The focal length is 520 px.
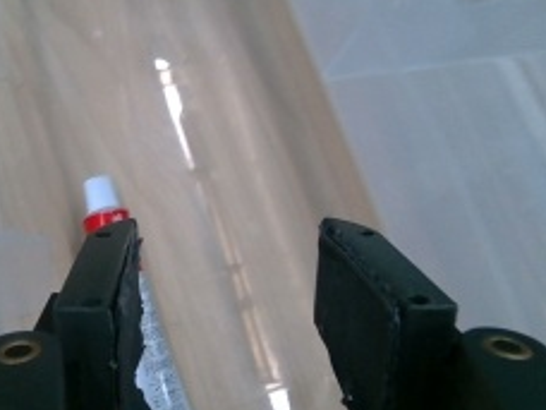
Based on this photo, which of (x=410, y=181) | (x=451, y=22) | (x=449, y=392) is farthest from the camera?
(x=451, y=22)

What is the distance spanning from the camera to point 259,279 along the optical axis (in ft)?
0.845

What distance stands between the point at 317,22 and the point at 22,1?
0.575ft

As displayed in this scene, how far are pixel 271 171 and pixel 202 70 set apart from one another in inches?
2.74

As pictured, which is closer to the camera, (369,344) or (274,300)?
(369,344)

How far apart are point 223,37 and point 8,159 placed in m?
0.143

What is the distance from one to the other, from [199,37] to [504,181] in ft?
0.655

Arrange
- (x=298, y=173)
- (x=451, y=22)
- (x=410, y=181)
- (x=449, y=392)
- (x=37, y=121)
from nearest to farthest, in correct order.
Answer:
(x=449, y=392), (x=37, y=121), (x=298, y=173), (x=410, y=181), (x=451, y=22)

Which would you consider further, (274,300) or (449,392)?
(274,300)

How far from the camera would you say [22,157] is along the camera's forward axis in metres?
0.237

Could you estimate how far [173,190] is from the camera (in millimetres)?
258

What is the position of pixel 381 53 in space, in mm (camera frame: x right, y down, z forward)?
(66, -94, 344)

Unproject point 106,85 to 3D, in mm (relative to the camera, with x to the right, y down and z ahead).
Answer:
(-88, -64, 267)

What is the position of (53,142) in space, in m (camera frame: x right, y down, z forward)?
(-0.108, -0.031, 0.245)

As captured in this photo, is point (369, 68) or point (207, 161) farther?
point (369, 68)

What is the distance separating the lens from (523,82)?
0.376 meters

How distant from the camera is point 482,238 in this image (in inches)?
12.43

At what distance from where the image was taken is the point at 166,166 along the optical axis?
10.31 inches

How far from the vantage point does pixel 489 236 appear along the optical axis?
318 millimetres

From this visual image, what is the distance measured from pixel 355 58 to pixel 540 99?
0.131 m

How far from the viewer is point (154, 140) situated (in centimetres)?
26.5

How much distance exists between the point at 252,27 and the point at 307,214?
12.0 cm

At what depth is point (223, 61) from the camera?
0.299 metres
